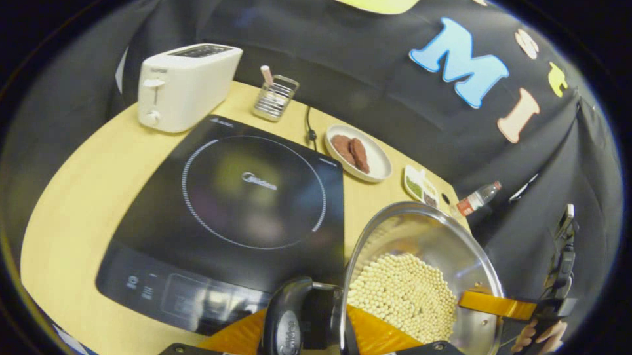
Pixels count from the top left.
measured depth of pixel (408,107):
48 cm.
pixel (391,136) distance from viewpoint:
55 cm.
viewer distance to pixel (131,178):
20 cm.
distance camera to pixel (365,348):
6 cm.
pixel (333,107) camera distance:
50 cm.
